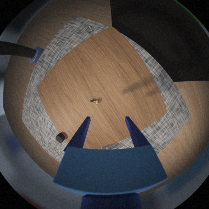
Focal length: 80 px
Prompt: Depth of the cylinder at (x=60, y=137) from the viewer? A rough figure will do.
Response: 26 cm.

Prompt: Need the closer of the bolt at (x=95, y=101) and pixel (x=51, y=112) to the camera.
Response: The bolt at (x=95, y=101).

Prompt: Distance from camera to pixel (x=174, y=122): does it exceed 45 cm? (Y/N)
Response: N.

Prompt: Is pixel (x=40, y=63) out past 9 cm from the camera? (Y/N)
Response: Y.

